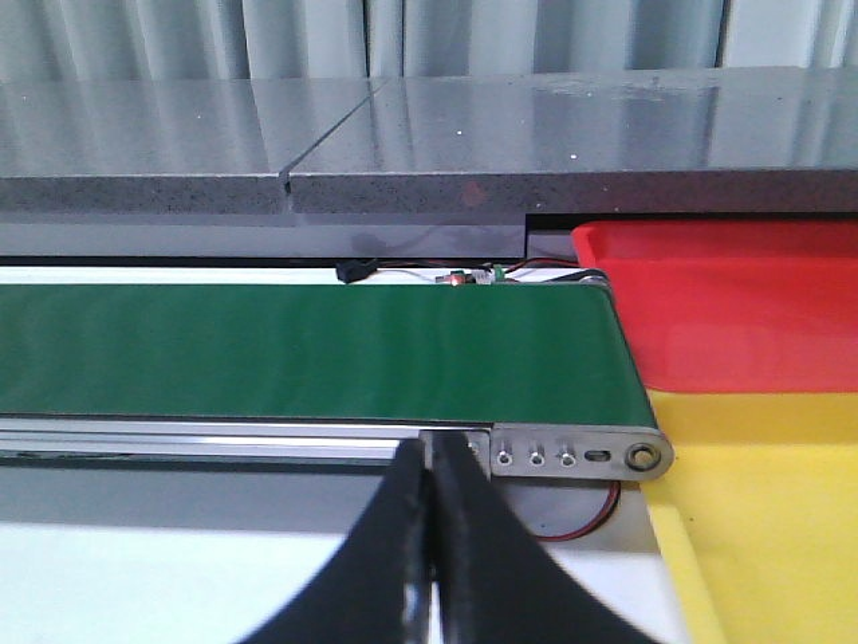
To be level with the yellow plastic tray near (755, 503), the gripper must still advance 19.2 cm.
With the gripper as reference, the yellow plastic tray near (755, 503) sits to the right.
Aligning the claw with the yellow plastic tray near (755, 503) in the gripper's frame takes 16.8 cm right and 14.7 cm down.
